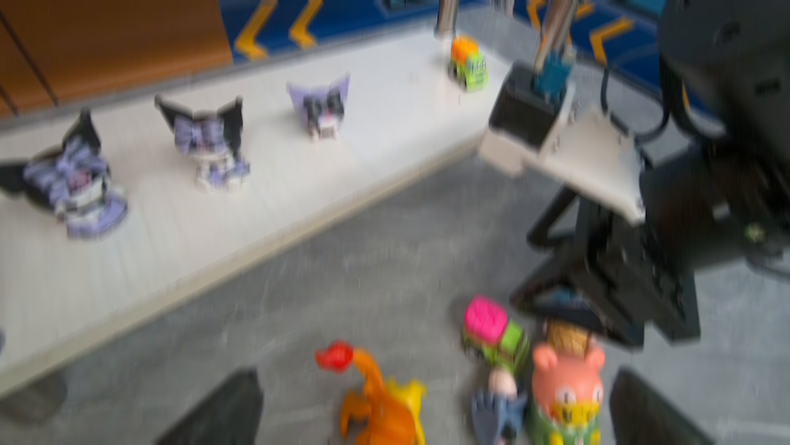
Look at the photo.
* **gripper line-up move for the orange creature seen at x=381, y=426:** 3 cm left / 12 cm down
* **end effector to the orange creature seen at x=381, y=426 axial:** 6 cm
